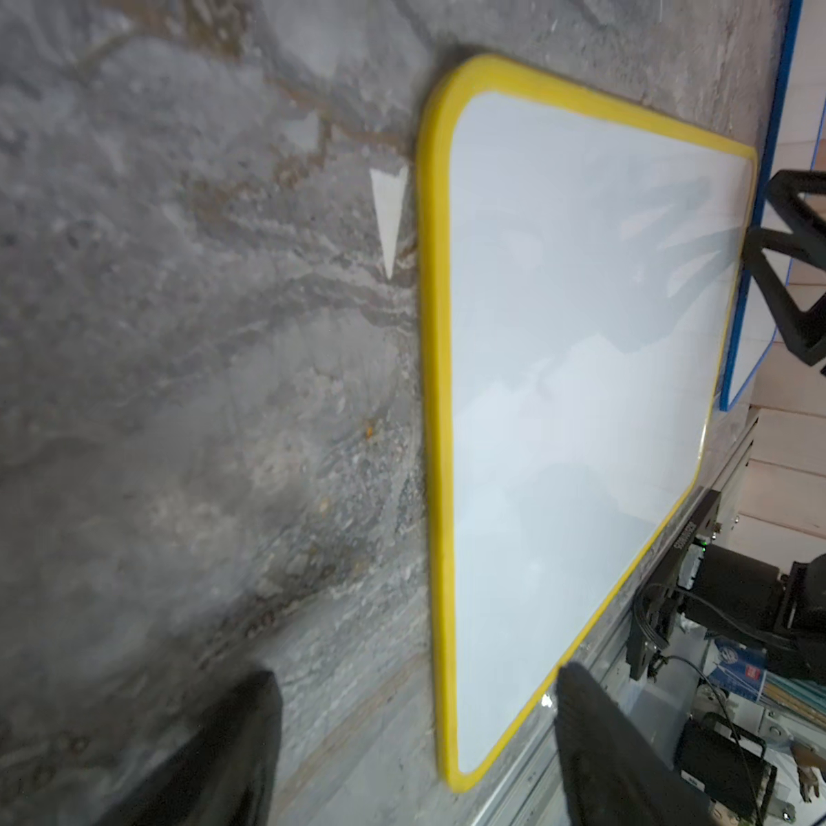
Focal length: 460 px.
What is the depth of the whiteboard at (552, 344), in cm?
14.9
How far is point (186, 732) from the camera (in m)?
0.084
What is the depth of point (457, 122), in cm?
9.8
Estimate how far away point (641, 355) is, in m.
0.219
